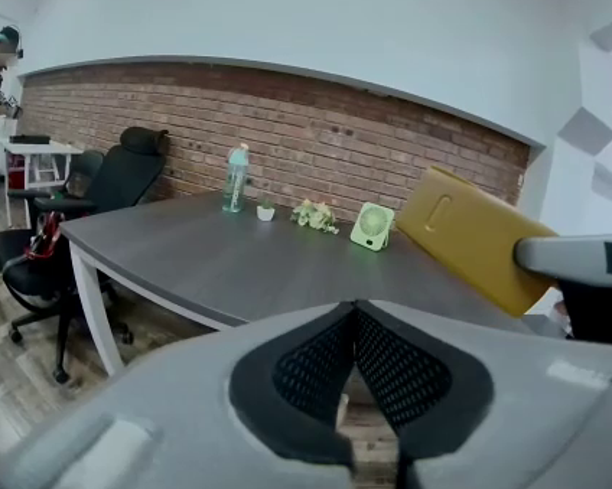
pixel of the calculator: not in frame
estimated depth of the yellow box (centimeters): 15.7
